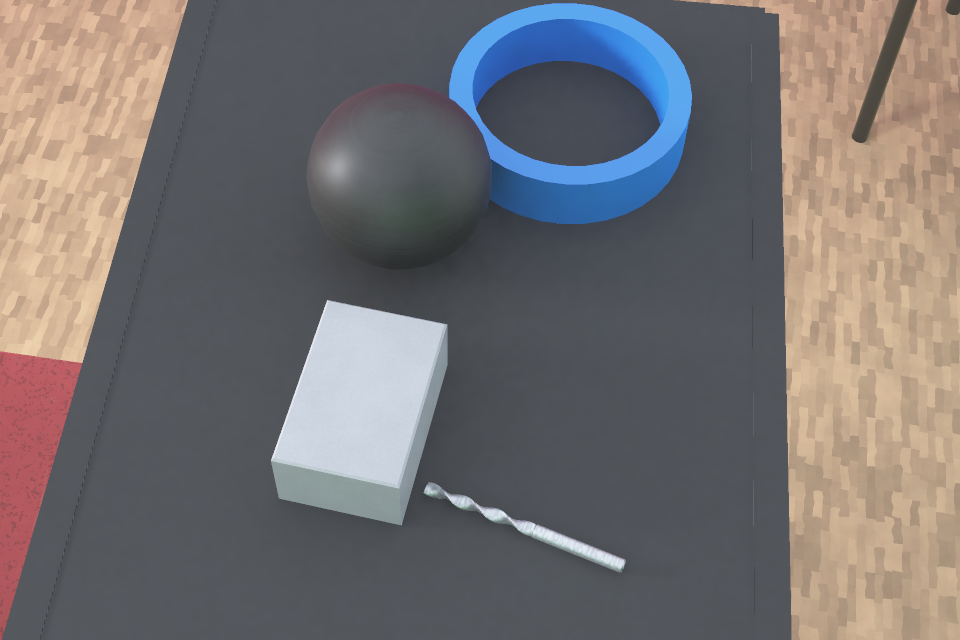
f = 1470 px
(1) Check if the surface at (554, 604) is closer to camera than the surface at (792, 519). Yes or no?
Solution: Yes.
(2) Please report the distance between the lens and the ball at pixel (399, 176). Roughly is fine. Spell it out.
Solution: Fifty centimetres.
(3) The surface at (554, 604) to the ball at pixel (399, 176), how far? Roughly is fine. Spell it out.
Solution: Fifteen centimetres.
